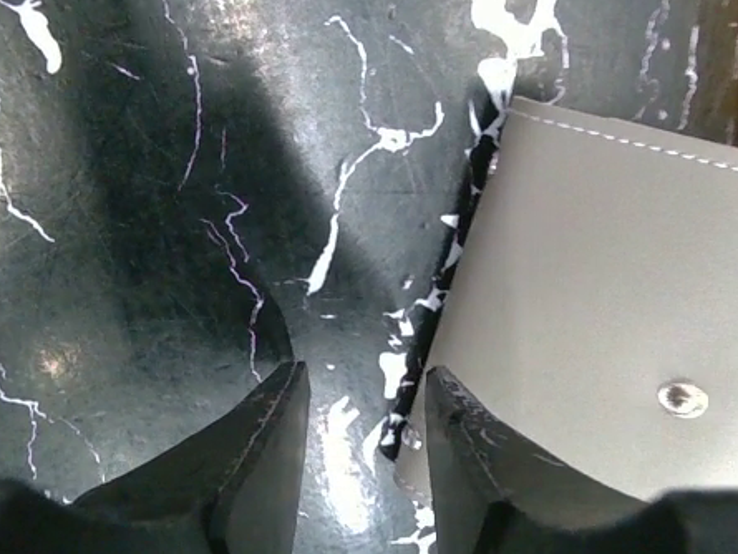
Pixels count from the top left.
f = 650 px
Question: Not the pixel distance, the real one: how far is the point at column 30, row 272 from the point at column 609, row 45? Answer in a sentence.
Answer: My estimate is 5.3 in.

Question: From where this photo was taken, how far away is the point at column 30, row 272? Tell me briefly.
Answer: Somewhere near 5.0 in.

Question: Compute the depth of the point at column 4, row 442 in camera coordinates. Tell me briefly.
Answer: About 5.5 in from the camera.

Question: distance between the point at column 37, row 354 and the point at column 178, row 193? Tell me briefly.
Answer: About 1.8 in, straight-line.

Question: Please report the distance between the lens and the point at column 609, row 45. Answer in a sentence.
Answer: Its depth is about 5.9 in.

